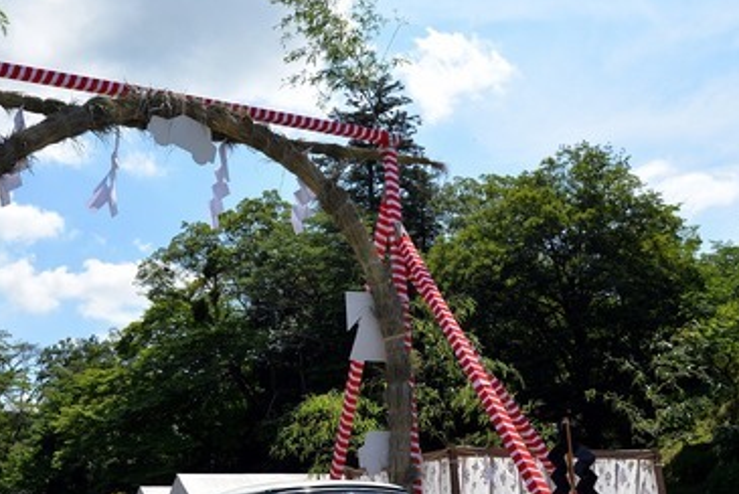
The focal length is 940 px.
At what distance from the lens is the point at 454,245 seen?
38425 millimetres

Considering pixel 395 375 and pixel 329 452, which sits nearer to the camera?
pixel 395 375

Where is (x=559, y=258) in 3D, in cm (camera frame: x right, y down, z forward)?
(751, 49, 3863)

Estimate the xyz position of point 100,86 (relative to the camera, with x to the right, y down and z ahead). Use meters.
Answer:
(-3.16, -1.90, 10.88)

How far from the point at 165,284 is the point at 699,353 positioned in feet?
78.3

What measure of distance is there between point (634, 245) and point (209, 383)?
18.6 metres

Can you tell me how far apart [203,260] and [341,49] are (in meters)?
24.2

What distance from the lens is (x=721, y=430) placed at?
118ft

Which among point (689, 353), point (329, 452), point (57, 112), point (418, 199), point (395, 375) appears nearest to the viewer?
point (57, 112)

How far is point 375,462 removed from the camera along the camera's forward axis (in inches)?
489

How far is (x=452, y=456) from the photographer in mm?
12873

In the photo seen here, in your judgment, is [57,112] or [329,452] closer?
[57,112]

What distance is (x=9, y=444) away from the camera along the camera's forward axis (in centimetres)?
5035

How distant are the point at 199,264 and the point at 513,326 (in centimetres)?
1543

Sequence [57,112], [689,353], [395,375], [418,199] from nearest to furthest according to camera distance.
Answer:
[57,112] → [395,375] → [689,353] → [418,199]

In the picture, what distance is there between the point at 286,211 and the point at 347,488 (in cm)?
3671

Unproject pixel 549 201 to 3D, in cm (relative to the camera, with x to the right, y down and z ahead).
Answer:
(692, -172, 3774)

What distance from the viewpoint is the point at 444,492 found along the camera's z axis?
1301cm

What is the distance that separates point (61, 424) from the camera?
144 feet

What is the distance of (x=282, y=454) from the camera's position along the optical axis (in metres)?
34.5

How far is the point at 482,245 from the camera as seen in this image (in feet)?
124

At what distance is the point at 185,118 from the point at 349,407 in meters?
4.59
